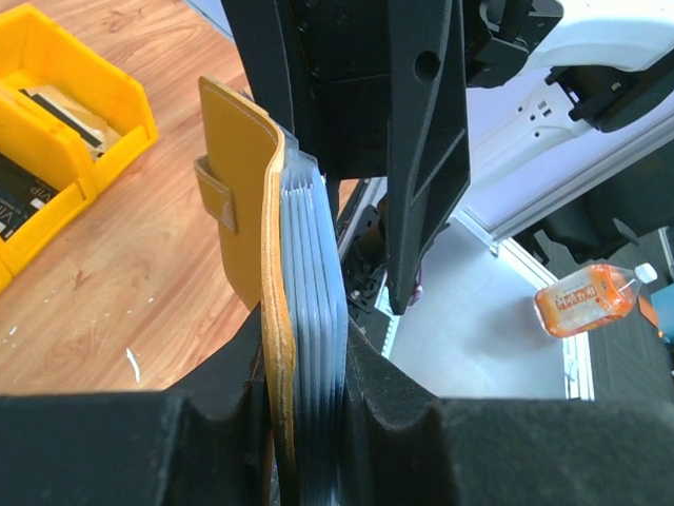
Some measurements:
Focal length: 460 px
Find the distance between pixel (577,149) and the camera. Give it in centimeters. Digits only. 80.6
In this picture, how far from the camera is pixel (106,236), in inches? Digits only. 18.5
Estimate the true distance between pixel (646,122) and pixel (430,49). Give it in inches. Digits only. 30.1
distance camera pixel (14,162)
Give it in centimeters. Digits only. 43.7
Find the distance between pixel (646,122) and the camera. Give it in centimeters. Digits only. 74.0
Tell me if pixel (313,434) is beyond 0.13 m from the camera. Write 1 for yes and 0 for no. 0
